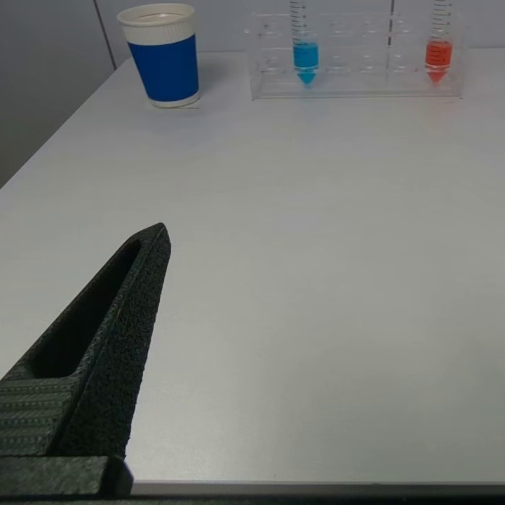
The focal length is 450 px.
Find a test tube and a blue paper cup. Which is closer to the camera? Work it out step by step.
Test tube: at (306, 50), depth ~ 49.9 cm
Blue paper cup: at (159, 27), depth ~ 44.9 cm
Compare the depths: 44.9 < 49.9
Answer: blue paper cup
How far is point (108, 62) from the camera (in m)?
0.681
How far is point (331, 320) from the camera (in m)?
0.275
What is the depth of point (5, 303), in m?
0.294
